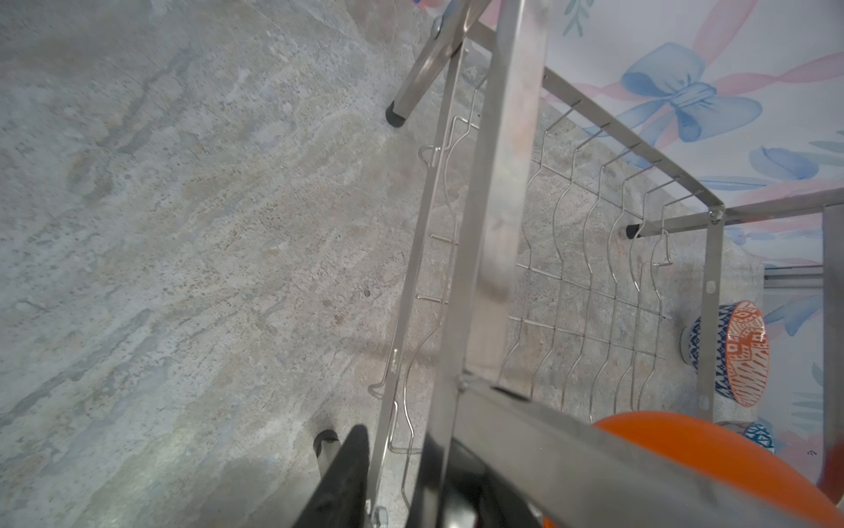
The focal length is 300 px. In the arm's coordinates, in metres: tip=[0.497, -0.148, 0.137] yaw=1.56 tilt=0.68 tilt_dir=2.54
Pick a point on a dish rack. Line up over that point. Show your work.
Dish rack: at (485, 279)
Where the gripper would land: (412, 442)
Gap right in the picture ≈ 0.007 m
Gap up in the picture ≈ 0.046 m
Picture right, in the arm's axes = (cos(yaw), sin(yaw)) = (cos(1.56), sin(1.56)) = (0.011, 1.000)
Picture up, in the arm's axes = (-sin(yaw), cos(yaw)) = (-1.000, 0.011)
Move = gap right × picture right + gap up × picture up = 0.007 × (0.011, 1.000) + 0.046 × (-1.000, 0.011) = (-0.046, 0.008) m
New position = tip + move = (0.497, -0.148) + (-0.046, 0.008) = (0.451, -0.140) m
Length of the move = √((-0.046)² + 0.008²) = 0.047 m
Already lined up (within 0.02 m)? 0.047 ≥ 0.02, so no
